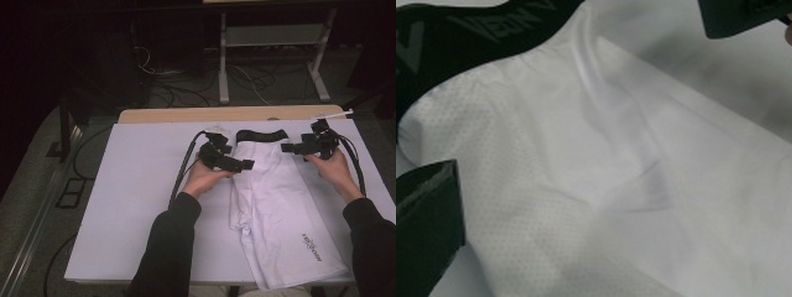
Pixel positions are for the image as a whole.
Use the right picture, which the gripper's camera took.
1. Quick one: depth of the surface at x=480, y=260? Use a full sentence.
The camera's distance to the surface at x=480, y=260 comes out to 14.0 centimeters.
2. does the camera sit more than 16 centimeters from the surface at x=743, y=60
Answer yes or no.
yes
3. what depth is the surface at x=755, y=53 at
Use a full sentence.
From the viewpoint of this photo, the surface at x=755, y=53 is 32.6 centimeters away.
